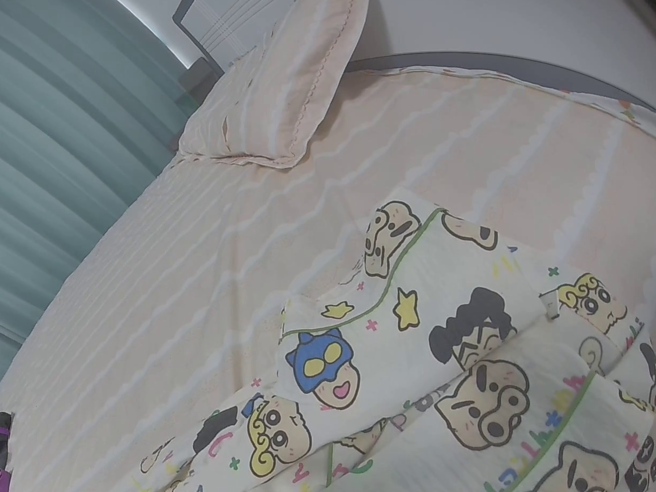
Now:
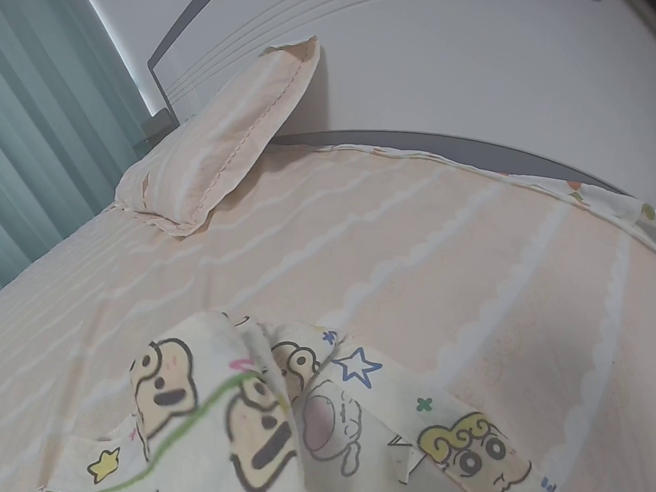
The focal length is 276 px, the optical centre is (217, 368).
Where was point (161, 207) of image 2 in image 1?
[252, 146]
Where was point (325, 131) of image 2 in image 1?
[383, 56]
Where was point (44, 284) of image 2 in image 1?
[138, 242]
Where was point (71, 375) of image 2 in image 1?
[229, 297]
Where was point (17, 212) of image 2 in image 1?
[78, 189]
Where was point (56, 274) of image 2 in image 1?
[147, 230]
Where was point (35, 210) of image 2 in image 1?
[94, 183]
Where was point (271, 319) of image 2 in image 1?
hidden
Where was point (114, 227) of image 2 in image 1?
[196, 176]
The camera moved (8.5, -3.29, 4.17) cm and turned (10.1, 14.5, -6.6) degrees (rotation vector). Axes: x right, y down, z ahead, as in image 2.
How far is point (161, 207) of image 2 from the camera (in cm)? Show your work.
Match in image 1: (252, 146)
Lens distortion: too large to triangulate
Depth ≈ 41.5 cm
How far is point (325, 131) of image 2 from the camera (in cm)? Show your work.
Match in image 1: (383, 56)
Lens distortion: too large to triangulate
Depth ≈ 41.9 cm
